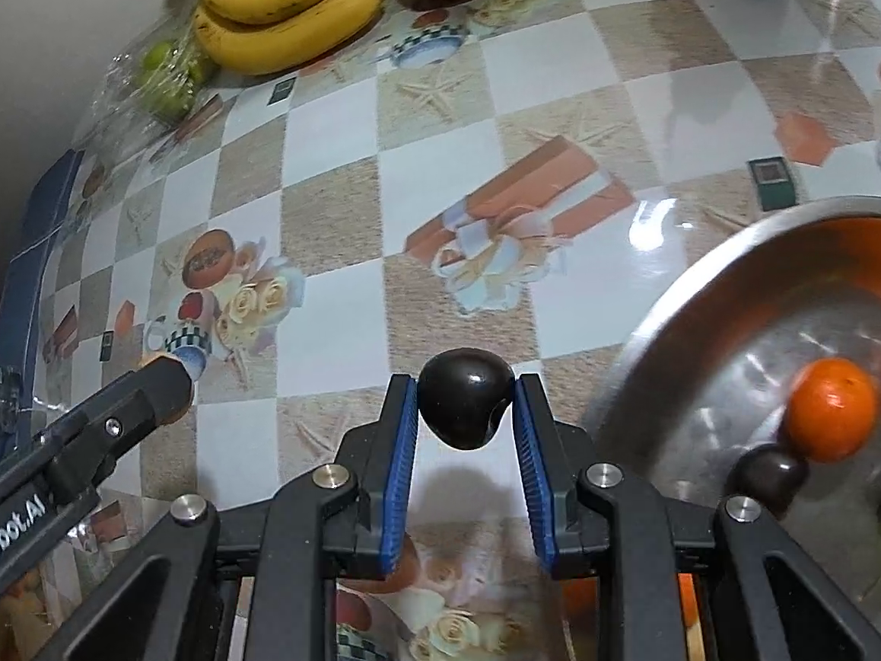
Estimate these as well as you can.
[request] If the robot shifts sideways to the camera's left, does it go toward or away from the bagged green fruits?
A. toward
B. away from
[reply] A
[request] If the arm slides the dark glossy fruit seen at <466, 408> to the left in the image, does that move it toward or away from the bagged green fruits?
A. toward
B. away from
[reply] A
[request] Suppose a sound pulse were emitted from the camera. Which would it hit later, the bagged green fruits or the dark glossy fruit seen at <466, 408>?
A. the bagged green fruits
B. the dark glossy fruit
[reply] A
